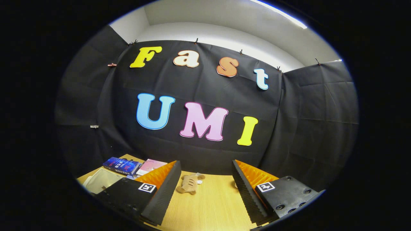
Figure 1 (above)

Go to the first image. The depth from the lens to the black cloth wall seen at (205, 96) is 33.5 in.
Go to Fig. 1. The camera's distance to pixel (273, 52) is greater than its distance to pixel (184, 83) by 8.8 in.
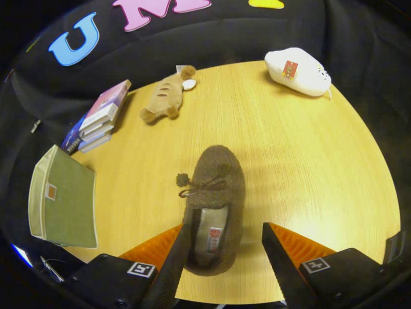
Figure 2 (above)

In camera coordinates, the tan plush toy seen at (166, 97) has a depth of 16.9 in.
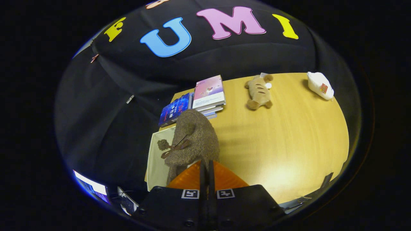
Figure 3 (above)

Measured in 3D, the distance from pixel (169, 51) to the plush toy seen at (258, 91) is 24.5 in.
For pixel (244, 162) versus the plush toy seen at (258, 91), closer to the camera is pixel (244, 162).
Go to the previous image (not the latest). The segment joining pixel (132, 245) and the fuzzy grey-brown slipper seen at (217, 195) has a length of 9.9 in.
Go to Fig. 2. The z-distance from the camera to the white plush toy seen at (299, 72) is 11.2 in.
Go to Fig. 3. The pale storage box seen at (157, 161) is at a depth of 13.6 in.
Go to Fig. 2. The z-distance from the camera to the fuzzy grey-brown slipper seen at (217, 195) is 8.2 in.
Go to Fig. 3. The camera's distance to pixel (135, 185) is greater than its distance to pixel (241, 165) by 10.5 in.
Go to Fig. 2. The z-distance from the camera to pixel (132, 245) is 11.0 in.
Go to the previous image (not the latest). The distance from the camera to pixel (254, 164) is 11.6 in.
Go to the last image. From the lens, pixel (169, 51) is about 20.6 in away.
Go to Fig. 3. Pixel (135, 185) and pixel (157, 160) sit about 30.7 in from each other.
